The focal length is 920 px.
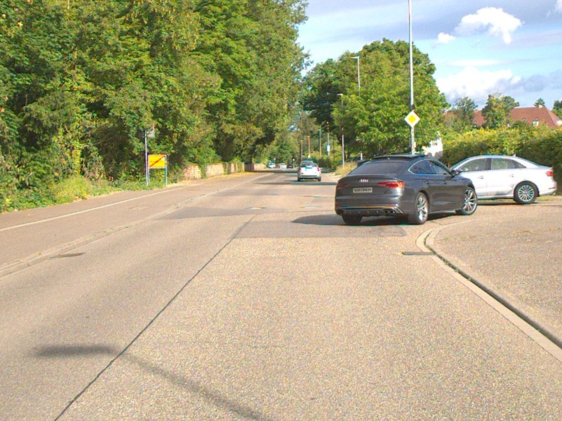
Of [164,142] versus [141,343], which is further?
[164,142]

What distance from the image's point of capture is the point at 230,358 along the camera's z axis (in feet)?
23.8

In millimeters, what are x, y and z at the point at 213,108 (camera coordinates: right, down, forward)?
(-5420, -7934, 74652)

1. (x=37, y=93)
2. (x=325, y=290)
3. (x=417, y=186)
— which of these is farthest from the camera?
(x=37, y=93)

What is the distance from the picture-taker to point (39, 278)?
13.6 m

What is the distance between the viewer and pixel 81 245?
61.7 ft

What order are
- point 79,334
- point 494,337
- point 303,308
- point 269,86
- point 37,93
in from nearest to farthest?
point 494,337 < point 79,334 < point 303,308 < point 37,93 < point 269,86

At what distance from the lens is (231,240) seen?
17146 mm

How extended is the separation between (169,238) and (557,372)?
511 inches

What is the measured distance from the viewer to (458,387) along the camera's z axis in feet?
20.8

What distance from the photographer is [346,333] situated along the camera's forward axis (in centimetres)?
814

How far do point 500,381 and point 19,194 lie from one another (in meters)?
27.5

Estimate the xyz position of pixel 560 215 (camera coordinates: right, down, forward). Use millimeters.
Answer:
(5748, 115, 18751)

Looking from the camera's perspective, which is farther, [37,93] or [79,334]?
[37,93]

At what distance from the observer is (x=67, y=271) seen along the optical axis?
1424cm

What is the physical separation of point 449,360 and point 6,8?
2136 cm

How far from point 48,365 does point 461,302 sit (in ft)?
14.4

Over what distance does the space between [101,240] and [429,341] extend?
44.2 feet

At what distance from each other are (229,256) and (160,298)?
3.98 meters

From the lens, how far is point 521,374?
6.59m

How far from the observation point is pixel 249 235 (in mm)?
18088

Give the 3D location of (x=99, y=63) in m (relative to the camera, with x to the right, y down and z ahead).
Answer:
(-9.17, -7.12, 46.79)

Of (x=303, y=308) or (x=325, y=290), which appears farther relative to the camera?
(x=325, y=290)
